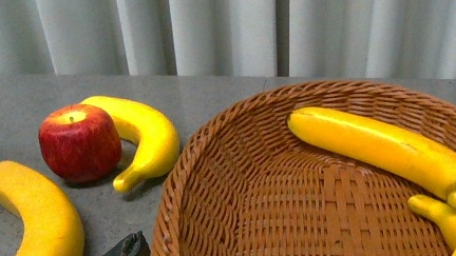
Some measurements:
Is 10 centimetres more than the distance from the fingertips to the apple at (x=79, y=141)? No.
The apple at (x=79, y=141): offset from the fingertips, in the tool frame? 17.5 centimetres to the left, then 10.8 centimetres down, then 23.8 centimetres forward.
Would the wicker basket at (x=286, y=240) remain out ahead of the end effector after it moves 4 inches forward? Yes.
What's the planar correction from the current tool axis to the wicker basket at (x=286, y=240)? 0.2 centimetres to the right, then 14.5 centimetres down.
